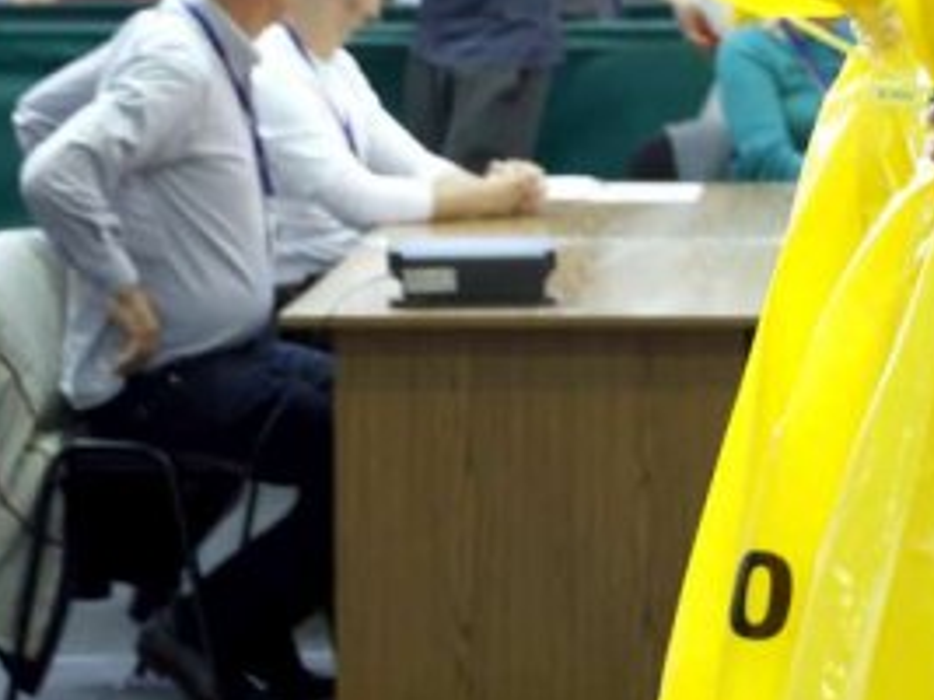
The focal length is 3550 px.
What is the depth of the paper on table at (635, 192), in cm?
652.0
